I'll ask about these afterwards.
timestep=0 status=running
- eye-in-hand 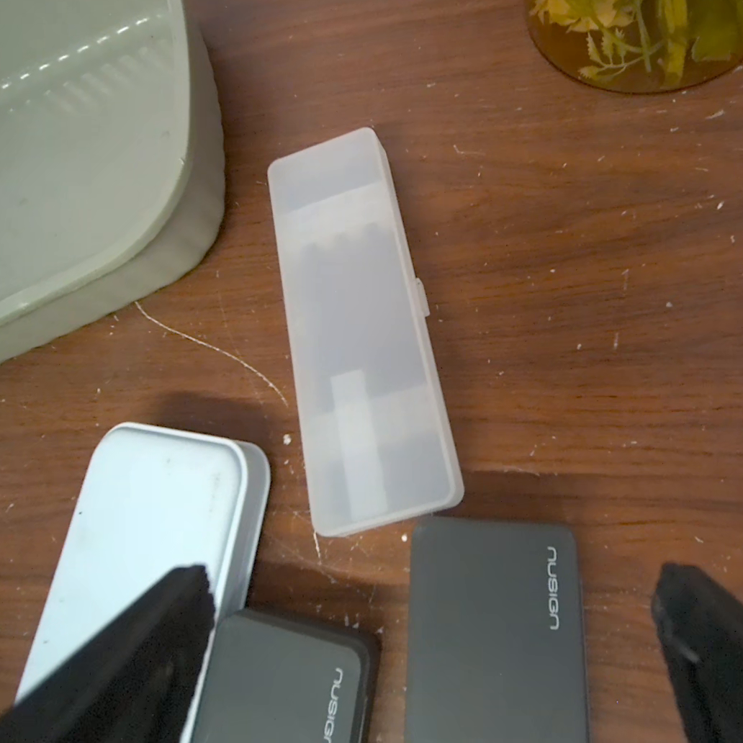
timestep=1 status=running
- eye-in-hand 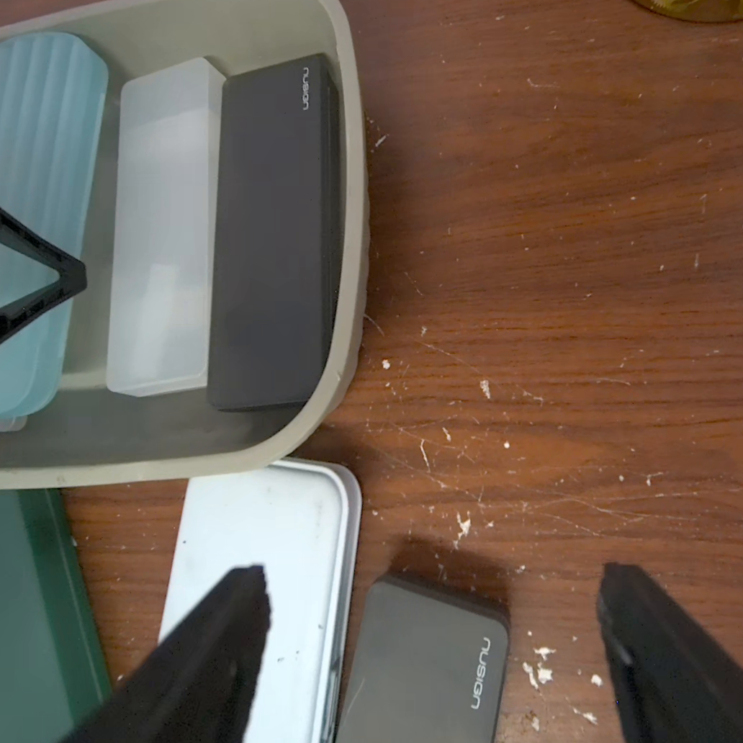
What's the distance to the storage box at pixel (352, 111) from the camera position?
approx. 9.7 inches
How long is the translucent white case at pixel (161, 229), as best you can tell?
approx. 8.1 inches
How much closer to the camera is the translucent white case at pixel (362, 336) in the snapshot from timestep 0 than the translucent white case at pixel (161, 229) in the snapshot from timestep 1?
2.1 inches
